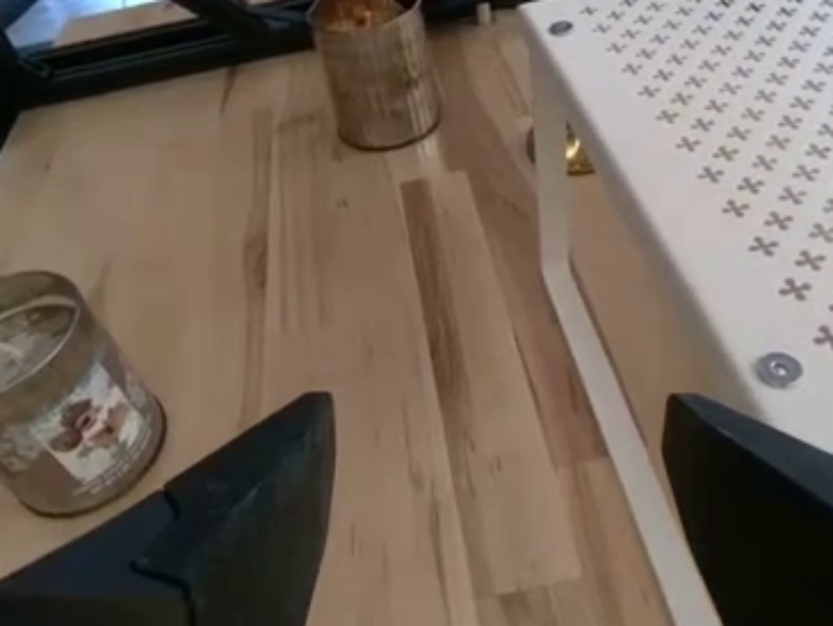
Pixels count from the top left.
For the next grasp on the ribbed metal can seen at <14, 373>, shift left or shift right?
Left, judging by the image.

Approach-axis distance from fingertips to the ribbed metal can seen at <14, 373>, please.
That'd be 18.7cm.

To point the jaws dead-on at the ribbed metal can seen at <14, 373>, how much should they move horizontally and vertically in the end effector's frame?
The gripper should go 19.6cm left and 8.8cm down.

